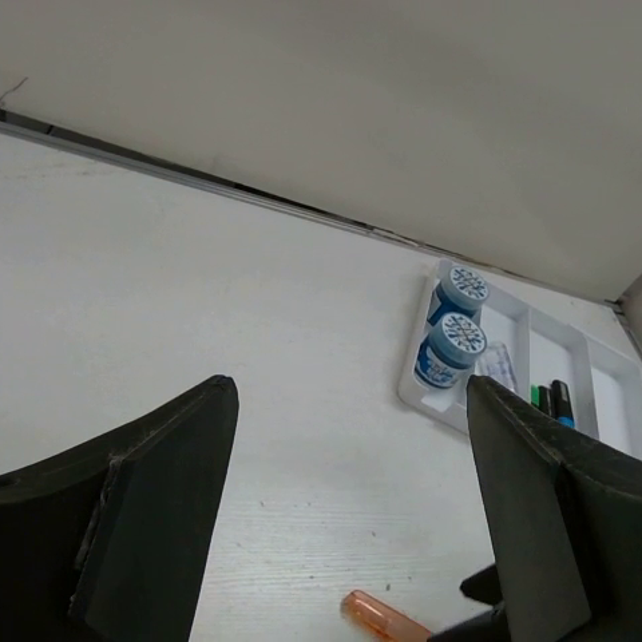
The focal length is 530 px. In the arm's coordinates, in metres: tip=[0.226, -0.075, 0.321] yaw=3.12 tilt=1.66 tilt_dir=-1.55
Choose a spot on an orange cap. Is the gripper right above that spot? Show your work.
Orange cap: pixel (380, 617)
Going straight down, the gripper lands: below the image
Gap right in the image ≈ 0.155 m
Gap up in the image ≈ 0.037 m
Image right, in the arm's axes = (cos(yaw), sin(yaw)) = (cos(3.12), sin(3.12)) = (-1.000, 0.022)
Image up, in the arm's axes = (-sin(yaw), cos(yaw)) = (-0.022, -1.000)
Move = gap right · image right + gap up · image up = 0.155 · (-1.000, 0.022) + 0.037 · (-0.022, -1.000) = (-0.156, -0.034) m
Target = tip + move = (0.226, -0.075) + (-0.156, -0.034) = (0.070, -0.109) m
Length of the move = √((-0.156)² + (-0.034)²) = 0.160 m
Lined up (within 0.02 m)? 0.160 ≥ 0.02, so no
